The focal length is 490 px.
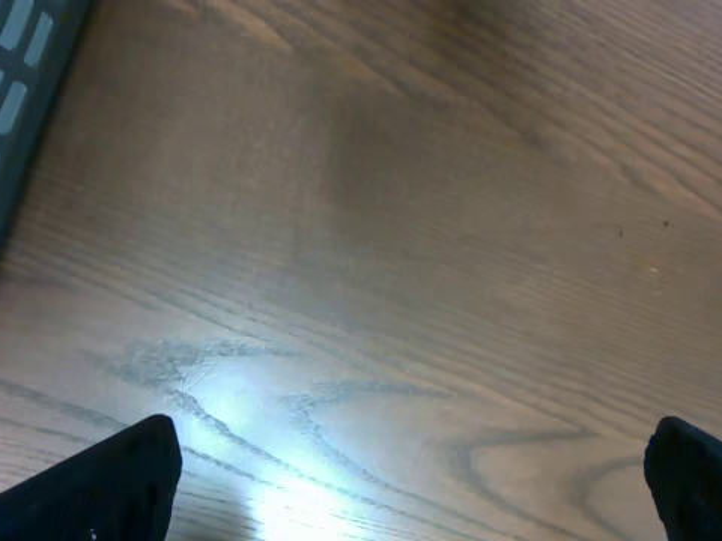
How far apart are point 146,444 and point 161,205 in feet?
0.82

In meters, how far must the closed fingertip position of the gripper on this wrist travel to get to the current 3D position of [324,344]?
0.23

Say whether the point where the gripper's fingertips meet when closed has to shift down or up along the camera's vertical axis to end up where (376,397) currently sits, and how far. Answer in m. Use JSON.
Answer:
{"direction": "down", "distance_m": 0.051}

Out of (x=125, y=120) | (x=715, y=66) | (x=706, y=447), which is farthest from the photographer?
(x=715, y=66)

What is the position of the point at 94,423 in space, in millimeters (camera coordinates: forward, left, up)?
(313, 161, -93)

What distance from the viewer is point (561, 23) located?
1.086ft

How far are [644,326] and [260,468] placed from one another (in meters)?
0.29

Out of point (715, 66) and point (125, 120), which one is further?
point (715, 66)

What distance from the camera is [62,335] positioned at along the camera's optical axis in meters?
0.31

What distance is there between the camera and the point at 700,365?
34.5 cm

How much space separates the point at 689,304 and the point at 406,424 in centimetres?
23.1

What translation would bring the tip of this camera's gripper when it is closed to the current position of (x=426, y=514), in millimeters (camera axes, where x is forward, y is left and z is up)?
(236, -36, -134)

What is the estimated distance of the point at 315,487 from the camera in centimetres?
32.5

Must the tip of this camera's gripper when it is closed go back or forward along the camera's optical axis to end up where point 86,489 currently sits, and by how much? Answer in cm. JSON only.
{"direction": "back", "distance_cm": 2.1}

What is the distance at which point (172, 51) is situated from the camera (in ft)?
1.02

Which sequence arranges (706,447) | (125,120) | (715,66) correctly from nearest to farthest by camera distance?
1. (706,447)
2. (125,120)
3. (715,66)

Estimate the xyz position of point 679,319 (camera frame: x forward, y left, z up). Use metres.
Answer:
(0.343, -0.239, -0.037)

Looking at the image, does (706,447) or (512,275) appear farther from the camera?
(512,275)

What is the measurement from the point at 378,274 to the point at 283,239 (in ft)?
0.21

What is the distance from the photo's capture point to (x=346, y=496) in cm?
32.7

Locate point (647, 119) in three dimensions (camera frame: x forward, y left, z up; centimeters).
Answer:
(33.8, -21.1, 11.2)

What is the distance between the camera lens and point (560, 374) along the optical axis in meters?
0.34

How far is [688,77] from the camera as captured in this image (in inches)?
13.37

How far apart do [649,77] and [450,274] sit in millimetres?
209

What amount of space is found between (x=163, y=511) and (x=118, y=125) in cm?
27.6

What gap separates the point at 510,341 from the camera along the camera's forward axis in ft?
1.09
